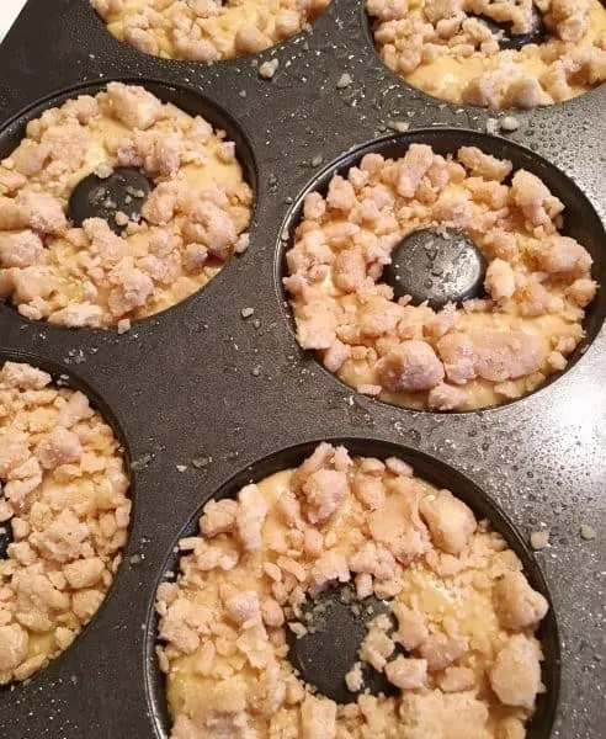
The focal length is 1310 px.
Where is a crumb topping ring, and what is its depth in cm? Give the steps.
Pixel: (441, 334)
Endpoints: (286, 262), (596, 287)
Apparent size = √((596 − 286)² + (287 − 262)²) = 311 px
True size ≈ 7.3 cm
Depth = focal length × true size ÷ apparent size = 1310 × 7.3 ÷ 311 = 30.7 cm
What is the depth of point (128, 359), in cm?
30.1
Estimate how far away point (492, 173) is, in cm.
32.0
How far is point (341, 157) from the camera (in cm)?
32.1
